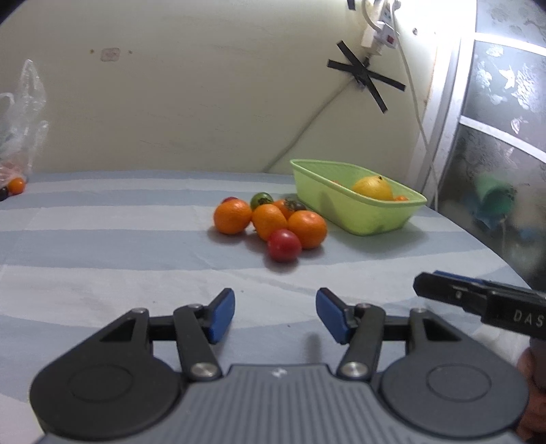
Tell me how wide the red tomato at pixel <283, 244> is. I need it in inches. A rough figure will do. 1 inch
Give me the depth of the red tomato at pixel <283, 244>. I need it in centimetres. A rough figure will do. 22 centimetres
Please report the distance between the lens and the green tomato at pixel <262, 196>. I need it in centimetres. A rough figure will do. 29 centimetres
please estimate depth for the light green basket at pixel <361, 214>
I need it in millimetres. 282 millimetres
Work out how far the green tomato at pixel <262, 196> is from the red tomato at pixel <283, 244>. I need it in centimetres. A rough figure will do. 9 centimetres
